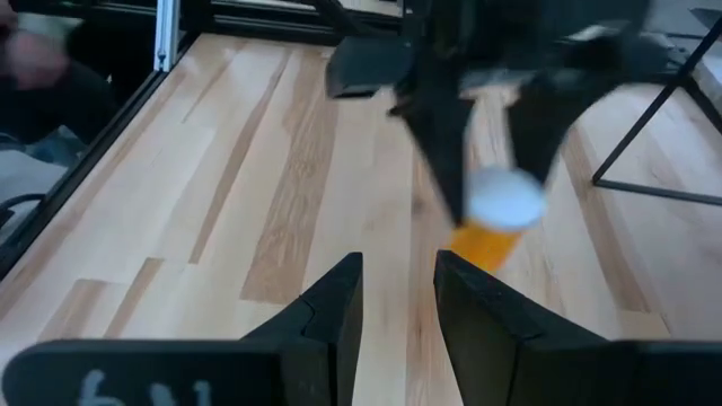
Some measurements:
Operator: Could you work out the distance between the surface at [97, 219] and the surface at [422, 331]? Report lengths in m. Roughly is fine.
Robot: approx. 0.30 meters
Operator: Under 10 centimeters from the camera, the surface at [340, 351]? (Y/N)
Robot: Y
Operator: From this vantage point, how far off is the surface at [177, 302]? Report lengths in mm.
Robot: approx. 282 millimeters
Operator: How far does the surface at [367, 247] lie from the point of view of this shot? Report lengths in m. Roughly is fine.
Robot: approx. 0.33 meters
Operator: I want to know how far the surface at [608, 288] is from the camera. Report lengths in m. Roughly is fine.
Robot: approx. 0.32 meters
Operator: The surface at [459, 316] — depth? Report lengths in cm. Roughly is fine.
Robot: approx. 8 centimeters
